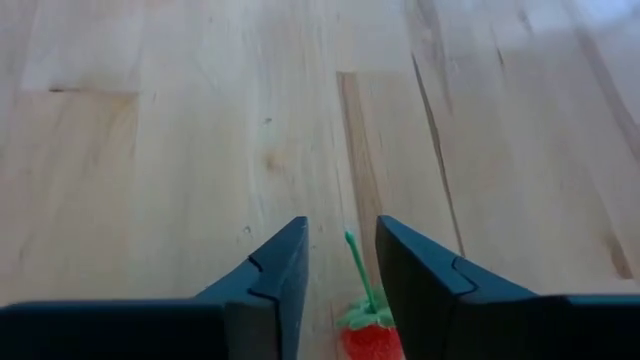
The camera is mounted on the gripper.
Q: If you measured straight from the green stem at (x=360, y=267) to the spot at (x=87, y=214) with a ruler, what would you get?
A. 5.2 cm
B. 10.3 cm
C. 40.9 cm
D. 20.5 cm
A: B. 10.3 cm
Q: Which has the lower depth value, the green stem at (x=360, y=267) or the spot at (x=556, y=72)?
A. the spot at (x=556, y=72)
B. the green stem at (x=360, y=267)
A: B. the green stem at (x=360, y=267)
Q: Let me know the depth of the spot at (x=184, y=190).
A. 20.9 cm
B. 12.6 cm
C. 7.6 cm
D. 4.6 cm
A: B. 12.6 cm
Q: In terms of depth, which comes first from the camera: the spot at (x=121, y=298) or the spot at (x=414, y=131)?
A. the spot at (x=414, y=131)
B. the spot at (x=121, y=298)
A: B. the spot at (x=121, y=298)
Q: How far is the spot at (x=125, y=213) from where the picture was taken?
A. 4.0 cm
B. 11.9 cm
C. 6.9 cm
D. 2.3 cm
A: B. 11.9 cm
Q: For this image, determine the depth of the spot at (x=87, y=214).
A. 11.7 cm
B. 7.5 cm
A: A. 11.7 cm
